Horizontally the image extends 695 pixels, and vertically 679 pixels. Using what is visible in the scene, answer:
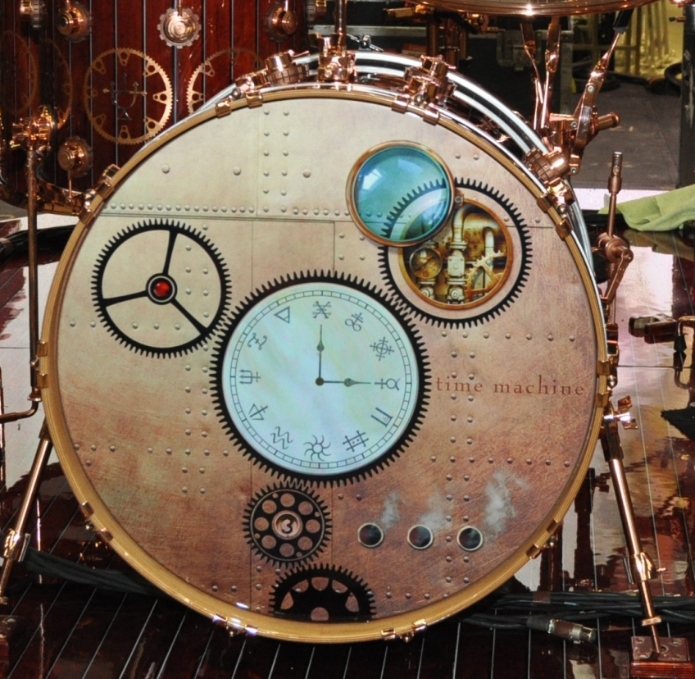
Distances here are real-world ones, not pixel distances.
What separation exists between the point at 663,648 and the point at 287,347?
2.97 ft

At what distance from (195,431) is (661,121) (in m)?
6.25

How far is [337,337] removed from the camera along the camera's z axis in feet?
7.88

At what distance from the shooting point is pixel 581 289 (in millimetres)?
2318

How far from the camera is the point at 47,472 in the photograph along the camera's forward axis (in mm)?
3358

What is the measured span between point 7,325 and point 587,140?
2.08 m

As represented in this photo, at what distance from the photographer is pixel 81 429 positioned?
8.11ft

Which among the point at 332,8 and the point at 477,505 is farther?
the point at 332,8

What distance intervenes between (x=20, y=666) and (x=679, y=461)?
5.65 feet

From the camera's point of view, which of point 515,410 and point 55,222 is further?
point 55,222

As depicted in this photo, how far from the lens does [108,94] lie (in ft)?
10.3

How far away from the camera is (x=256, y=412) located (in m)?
2.43

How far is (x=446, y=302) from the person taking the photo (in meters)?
2.36

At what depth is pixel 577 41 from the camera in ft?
28.4

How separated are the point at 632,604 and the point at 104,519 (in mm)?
1048

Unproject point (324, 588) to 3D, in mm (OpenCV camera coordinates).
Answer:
(-43, 461, 2482)

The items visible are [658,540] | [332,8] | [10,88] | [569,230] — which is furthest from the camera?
[332,8]

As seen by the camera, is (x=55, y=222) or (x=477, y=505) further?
(x=55, y=222)

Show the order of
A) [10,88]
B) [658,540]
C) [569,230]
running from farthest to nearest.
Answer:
[10,88], [658,540], [569,230]

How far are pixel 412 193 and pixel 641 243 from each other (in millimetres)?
3191

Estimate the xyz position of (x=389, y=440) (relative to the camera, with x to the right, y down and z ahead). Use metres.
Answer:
(0.08, 0.18, 2.42)

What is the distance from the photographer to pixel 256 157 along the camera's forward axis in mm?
2334

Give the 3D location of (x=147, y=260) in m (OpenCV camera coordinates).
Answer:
(-0.36, -0.14, 2.40)
